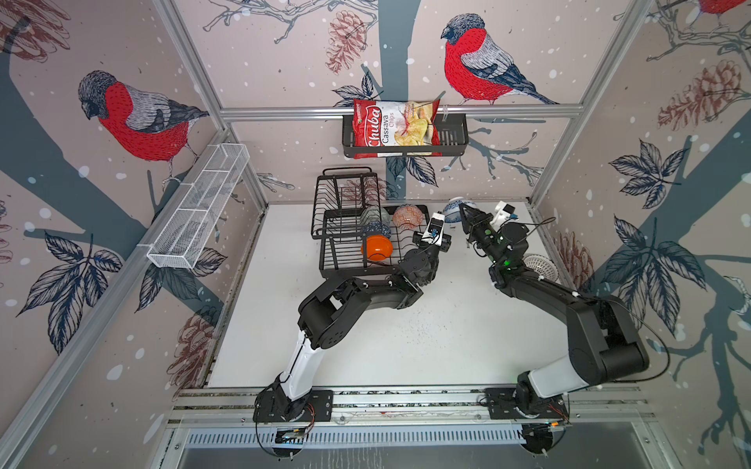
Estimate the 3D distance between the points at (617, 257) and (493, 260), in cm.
40.8
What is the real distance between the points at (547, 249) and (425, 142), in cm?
65.1
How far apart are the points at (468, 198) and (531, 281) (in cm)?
73.9
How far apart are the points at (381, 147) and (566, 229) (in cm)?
76.4
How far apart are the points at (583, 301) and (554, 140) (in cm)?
80.0
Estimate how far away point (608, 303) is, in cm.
47.4
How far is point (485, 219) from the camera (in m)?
0.75
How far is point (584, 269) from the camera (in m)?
0.97
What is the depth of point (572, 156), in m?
1.05
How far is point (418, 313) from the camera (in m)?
0.91
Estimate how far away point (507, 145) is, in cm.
109.8
